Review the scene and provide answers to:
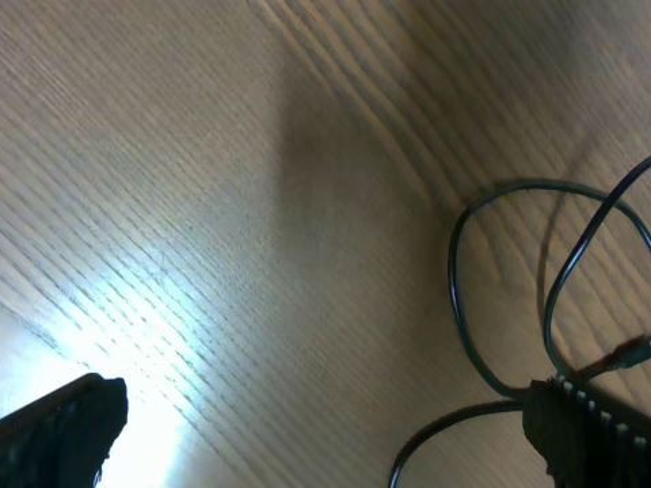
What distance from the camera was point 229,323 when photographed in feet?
0.77

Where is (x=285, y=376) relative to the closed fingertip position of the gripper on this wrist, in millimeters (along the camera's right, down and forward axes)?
(-22, 39, 148)

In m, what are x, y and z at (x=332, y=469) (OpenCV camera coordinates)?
(0.004, 0.131, 0.253)

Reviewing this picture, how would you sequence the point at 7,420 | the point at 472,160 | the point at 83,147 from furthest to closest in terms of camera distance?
the point at 472,160, the point at 83,147, the point at 7,420

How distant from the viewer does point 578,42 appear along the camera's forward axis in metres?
0.24

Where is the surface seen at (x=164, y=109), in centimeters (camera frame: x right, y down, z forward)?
(-8.0, -6.7, 21.9)

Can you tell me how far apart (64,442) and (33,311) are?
0.17 metres

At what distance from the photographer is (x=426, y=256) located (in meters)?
0.25

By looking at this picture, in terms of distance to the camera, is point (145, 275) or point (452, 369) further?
point (452, 369)

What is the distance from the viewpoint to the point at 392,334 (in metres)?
0.25

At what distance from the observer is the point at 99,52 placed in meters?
0.21

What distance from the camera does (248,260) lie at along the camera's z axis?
23.3 cm

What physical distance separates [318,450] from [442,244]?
5.40 inches

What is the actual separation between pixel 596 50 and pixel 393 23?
0.390 ft

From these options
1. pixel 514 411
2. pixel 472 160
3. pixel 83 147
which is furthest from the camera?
pixel 514 411

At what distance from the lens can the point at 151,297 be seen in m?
0.23

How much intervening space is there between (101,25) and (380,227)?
0.560ft

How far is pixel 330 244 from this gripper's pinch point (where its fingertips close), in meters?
0.15

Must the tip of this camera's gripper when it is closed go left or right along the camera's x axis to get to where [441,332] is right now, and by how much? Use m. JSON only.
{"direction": "right", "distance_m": 0.067}

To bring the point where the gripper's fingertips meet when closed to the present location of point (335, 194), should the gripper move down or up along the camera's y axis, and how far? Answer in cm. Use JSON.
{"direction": "up", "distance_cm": 6.0}

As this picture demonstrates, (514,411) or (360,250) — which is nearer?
(360,250)

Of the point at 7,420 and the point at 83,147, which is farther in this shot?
the point at 83,147

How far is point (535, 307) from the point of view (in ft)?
0.85

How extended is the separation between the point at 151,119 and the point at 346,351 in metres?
0.16

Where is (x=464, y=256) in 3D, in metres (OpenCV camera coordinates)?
(0.079, 0.007, 0.249)

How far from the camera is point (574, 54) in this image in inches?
9.62
